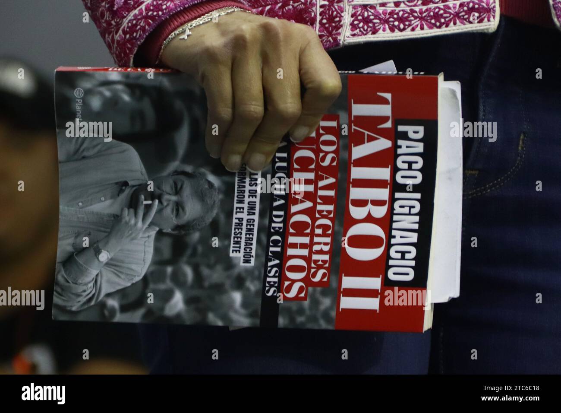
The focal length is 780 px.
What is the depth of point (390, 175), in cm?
46.7
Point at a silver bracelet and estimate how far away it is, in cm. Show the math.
Location: (197, 23)
Edges: (156, 60), (239, 7)
Apparent span = sqrt((239 - 156)^2 + (60 - 7)^2) = 98 px
Physical span ≈ 5.7 cm
Depth = focal length * physical span / apparent span = 780 * 5.7 / 98 = 45.4 cm
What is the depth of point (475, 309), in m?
0.531
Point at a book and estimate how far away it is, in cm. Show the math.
Location: (266, 222)
Edges: (61, 202), (459, 213)
Apparent span = sqrt((459 - 61)^2 + (213 - 202)^2) = 398 px
Physical span ≈ 24.1 cm
Depth = focal length * physical span / apparent span = 780 * 24.1 / 398 = 47.2 cm
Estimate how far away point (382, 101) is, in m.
0.461
